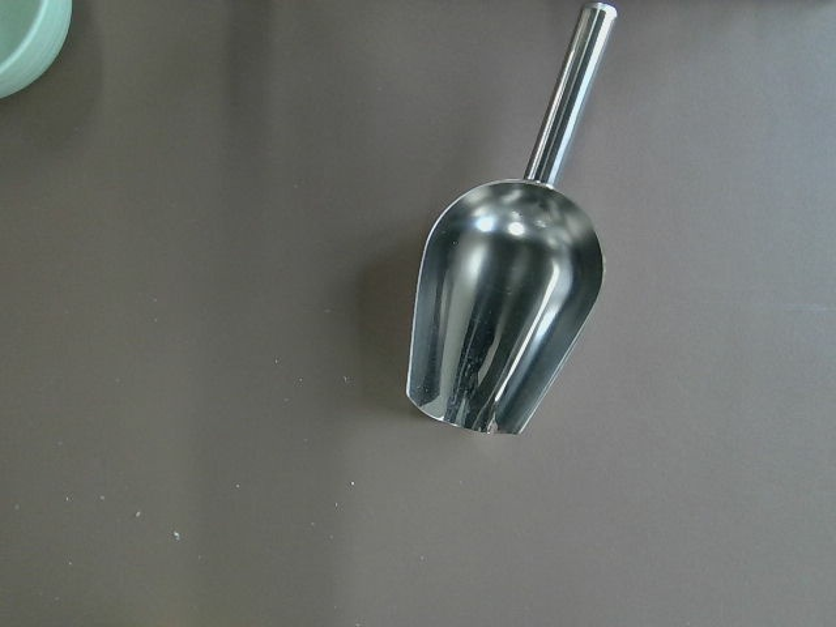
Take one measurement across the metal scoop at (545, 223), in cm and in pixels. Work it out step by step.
Physical size ≈ 7.5 cm
Opposite edges: (474, 188), (601, 251)
Size in pixels = √((601 - 474)² + (251 - 188)²) = 142 px
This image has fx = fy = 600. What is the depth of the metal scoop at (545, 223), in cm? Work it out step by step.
Depth = focal length · physical size / size in pixels = 600 · 7.5 / 142 = 31.7 cm
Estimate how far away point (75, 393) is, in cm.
36.9
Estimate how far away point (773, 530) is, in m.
0.357
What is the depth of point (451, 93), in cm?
36.0
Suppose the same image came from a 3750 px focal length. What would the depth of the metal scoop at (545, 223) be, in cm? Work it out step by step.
Depth = focal length · physical size / size in pixels = 3750 · 7.5 / 142 = 198.1 cm
